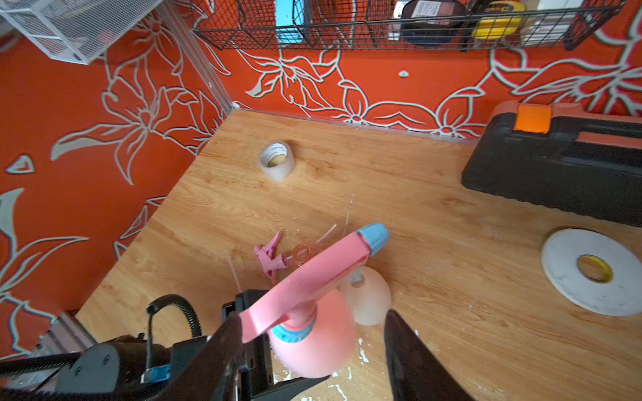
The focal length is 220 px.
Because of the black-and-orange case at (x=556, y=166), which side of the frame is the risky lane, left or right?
right
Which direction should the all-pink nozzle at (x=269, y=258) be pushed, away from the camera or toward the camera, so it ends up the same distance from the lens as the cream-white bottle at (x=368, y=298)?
toward the camera
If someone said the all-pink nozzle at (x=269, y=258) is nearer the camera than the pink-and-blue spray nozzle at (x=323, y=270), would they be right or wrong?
wrong
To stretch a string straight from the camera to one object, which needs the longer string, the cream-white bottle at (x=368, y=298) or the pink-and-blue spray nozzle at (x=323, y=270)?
the cream-white bottle
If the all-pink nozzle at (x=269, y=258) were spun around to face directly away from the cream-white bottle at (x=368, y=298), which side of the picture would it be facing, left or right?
left
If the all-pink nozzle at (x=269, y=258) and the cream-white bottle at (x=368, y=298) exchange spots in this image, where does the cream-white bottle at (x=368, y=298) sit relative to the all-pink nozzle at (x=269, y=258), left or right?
left
